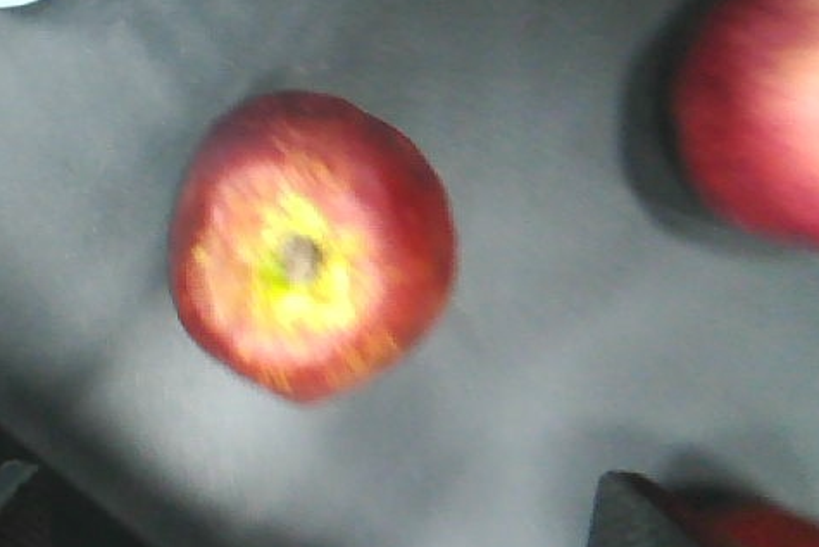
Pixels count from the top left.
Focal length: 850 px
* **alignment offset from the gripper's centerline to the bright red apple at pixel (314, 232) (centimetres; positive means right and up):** (-0.3, 2.2)
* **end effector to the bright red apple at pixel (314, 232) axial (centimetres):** 7.8
